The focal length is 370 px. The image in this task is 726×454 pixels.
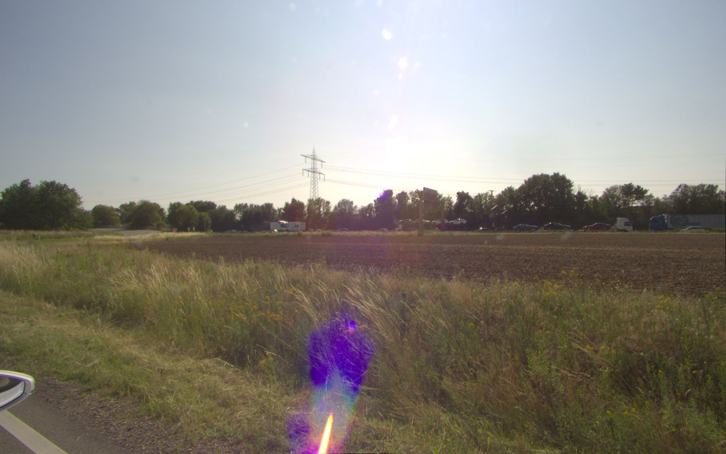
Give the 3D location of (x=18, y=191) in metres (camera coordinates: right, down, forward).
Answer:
(-67.37, -8.04, 72.56)

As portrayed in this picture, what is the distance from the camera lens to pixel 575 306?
5139 mm

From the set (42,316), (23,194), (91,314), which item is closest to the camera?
(42,316)

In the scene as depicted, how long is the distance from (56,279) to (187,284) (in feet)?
15.1

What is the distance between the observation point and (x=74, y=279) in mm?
9914

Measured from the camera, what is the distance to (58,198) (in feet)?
240

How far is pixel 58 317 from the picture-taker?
281 inches

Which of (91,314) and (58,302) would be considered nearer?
(91,314)

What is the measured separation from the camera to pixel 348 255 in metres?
16.4

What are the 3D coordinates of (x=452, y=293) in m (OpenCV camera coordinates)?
(1.51, 0.98, 6.33)

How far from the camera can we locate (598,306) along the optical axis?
450 centimetres

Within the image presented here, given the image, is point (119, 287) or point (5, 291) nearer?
point (119, 287)

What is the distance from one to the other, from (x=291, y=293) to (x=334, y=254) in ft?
36.3

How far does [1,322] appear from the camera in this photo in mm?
6248

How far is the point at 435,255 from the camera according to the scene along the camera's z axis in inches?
629

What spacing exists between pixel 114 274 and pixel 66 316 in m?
2.92

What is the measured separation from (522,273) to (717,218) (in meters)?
92.7

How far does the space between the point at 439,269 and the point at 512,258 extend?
14.9ft

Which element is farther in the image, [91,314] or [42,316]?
[91,314]

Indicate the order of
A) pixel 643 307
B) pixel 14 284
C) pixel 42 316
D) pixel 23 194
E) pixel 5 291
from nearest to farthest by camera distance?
pixel 643 307, pixel 42 316, pixel 5 291, pixel 14 284, pixel 23 194

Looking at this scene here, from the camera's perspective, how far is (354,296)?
6.57m

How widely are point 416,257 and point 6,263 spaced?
48.1 feet

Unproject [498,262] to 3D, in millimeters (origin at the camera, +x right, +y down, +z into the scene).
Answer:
(4687, 945, 12892)
